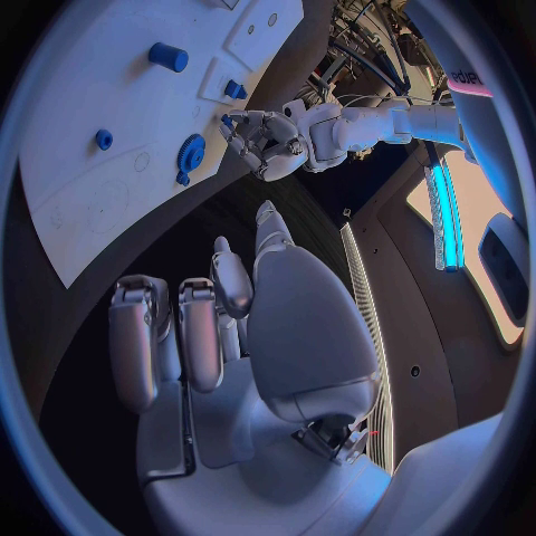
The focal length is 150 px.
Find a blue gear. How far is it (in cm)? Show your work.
Pixel: (190, 156)
Opposite edges: (177, 181), (200, 135)
Size in pixels = sqrt((200 - 177)^2 + (181 - 135)^2) = 51 px
Actual size ≈ 7.8 cm
Depth = focal length * actual size / size in pixels = 150 * 7.8 / 51 = 22.9 cm
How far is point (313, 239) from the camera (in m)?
1.63
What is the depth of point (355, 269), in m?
2.15
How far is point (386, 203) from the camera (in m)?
2.05
